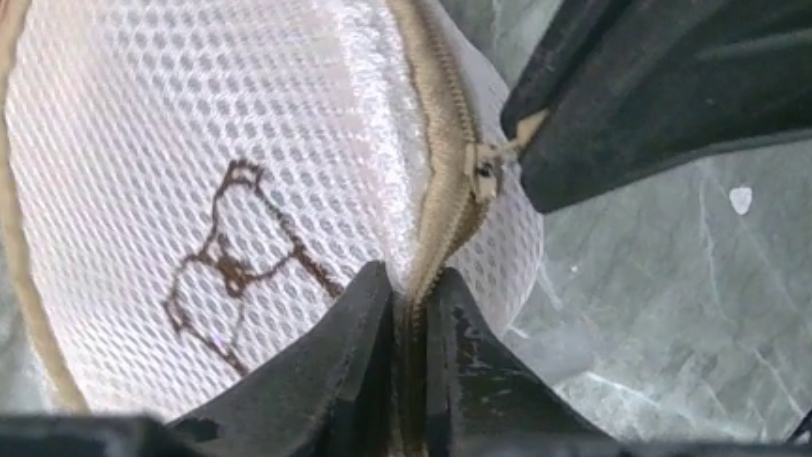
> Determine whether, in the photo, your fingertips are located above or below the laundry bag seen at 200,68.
below
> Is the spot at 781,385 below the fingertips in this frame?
yes
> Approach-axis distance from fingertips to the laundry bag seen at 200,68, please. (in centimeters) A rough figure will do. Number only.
4
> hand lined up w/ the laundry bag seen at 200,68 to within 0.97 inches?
no
